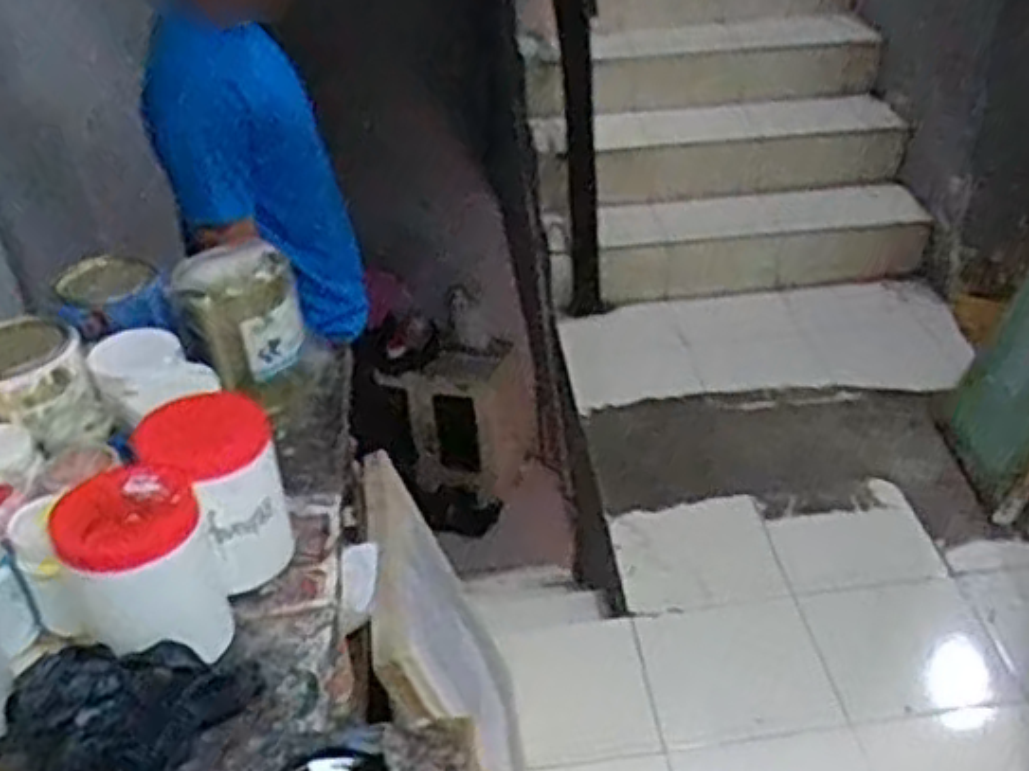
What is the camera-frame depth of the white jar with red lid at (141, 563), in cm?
83.6
